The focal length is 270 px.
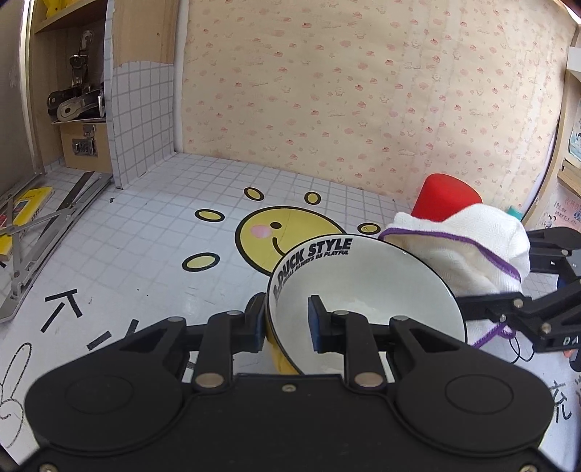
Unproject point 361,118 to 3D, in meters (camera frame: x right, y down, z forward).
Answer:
(0.100, -0.161, 0.331)

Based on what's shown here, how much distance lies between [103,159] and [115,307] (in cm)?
25.9

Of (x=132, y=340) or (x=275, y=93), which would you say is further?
(x=275, y=93)

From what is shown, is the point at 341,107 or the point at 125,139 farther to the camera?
the point at 341,107

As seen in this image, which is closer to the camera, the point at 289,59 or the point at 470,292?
the point at 470,292

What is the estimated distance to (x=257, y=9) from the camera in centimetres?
25.4

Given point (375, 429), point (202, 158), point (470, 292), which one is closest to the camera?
point (375, 429)

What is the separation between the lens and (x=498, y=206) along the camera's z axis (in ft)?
1.143

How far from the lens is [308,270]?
15.6 centimetres

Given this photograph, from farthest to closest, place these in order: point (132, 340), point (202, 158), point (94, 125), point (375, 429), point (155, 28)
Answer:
point (202, 158) → point (94, 125) → point (155, 28) → point (132, 340) → point (375, 429)

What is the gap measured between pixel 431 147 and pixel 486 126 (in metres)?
0.096

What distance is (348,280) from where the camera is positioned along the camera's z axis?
164 millimetres

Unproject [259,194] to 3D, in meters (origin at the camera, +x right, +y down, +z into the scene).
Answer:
(-0.035, -0.054, 0.334)

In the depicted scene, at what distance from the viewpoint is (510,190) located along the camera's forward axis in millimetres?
324

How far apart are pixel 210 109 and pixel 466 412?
1.391ft

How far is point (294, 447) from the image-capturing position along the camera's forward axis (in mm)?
40

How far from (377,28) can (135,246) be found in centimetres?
36.8

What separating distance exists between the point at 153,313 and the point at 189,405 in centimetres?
14.9

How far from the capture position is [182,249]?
9.21 inches

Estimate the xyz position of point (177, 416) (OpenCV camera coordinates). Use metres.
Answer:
(-0.024, 0.039, 0.046)

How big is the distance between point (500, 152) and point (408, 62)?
0.637ft

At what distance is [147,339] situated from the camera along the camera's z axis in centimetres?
7.6

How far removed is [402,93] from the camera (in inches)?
11.56
